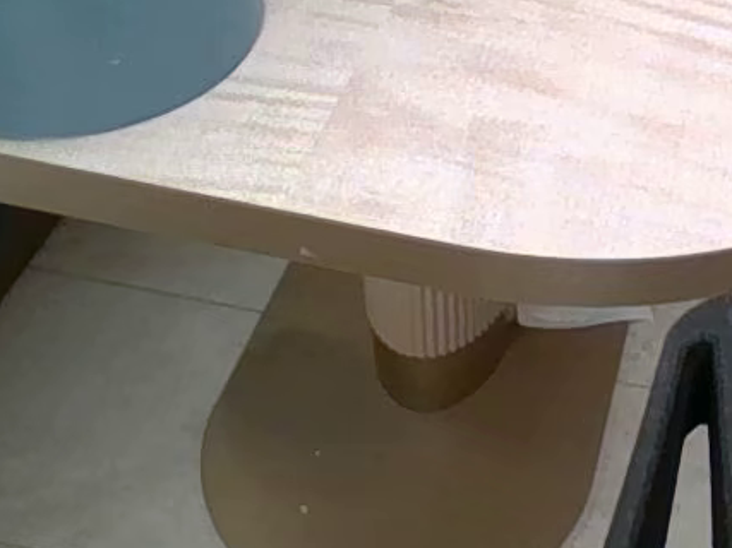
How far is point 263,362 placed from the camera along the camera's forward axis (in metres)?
1.216

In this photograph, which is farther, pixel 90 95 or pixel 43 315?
pixel 43 315

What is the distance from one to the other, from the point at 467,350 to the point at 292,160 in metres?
0.827

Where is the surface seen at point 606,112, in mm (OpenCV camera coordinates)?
(71, -49, 330)

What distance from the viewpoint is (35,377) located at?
1.227 metres

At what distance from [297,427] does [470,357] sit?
18.8cm

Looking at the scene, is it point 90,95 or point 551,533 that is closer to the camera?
point 90,95

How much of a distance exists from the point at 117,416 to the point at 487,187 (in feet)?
3.052

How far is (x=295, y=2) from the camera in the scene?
1.245 ft

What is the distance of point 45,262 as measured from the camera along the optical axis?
4.375 ft

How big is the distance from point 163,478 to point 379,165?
862 millimetres

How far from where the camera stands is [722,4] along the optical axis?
14.23 inches

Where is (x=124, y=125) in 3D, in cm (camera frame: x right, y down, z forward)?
(-6.5, -4.0, 33.7)

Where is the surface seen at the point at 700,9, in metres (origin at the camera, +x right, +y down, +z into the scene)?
(0.110, -0.089, 0.360)

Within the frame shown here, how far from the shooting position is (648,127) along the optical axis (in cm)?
32.3

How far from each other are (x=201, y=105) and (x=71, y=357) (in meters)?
0.942

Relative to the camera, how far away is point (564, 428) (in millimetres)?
1122

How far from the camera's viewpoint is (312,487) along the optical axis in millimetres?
1107

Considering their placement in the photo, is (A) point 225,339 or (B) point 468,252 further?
(A) point 225,339

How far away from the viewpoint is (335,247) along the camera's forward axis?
313mm

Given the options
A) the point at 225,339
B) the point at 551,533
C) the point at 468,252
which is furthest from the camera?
the point at 225,339

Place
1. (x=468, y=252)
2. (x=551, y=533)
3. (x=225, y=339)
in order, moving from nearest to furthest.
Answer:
(x=468, y=252) → (x=551, y=533) → (x=225, y=339)

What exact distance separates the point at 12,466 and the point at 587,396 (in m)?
0.565
